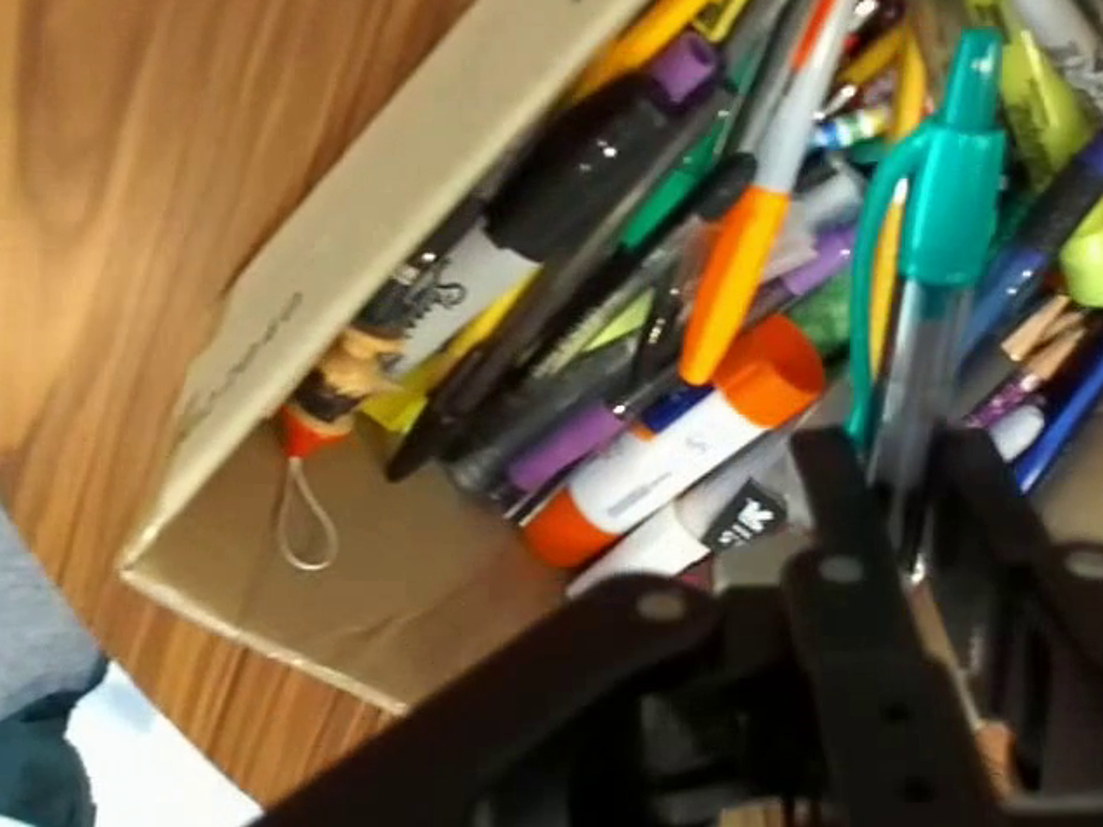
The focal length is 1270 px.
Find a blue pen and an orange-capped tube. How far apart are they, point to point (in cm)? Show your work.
Blue pen: at (1088, 397), depth ≈ 33.4 cm
Orange-capped tube: at (658, 468), depth ≈ 36.9 cm
Gap across the image ≈ 11.5 cm
Depth gap = 36.9 - 33.4 = 3.5 cm
Total distance = sqrt(gap across the image^2 + depth gap^2) = sqrt(11.5^2 + 3.5^2) = 12.0 cm
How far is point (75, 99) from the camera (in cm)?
31.9
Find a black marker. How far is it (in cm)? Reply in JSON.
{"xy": [587, 163], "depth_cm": 28.5}
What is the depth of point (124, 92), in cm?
31.9
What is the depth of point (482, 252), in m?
0.301
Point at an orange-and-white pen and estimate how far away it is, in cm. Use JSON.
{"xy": [741, 267], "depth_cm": 32.2}
